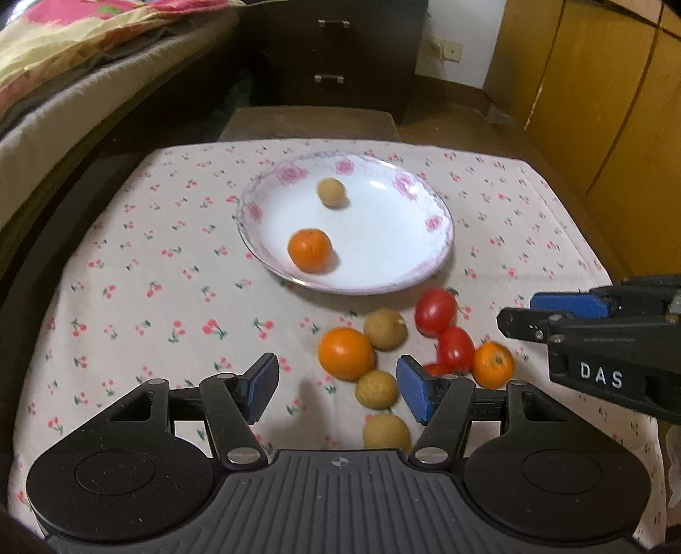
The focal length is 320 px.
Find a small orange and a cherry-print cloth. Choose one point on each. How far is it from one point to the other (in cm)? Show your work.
Small orange: at (346, 356), depth ≈ 19.2 cm
Cherry-print cloth: at (161, 291), depth ≈ 23.3 cm
Offset across the image ≈ 15.5 cm
Depth offset = 23.3 − 19.2 = 4.1 cm
Total distance = √(offset across the image² + depth offset²) = √(15.5² + 4.1²) = 16.0 cm
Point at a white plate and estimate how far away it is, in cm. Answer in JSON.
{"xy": [393, 235], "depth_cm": 28.9}
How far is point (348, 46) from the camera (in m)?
0.786
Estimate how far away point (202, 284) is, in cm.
24.2
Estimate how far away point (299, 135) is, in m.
0.430
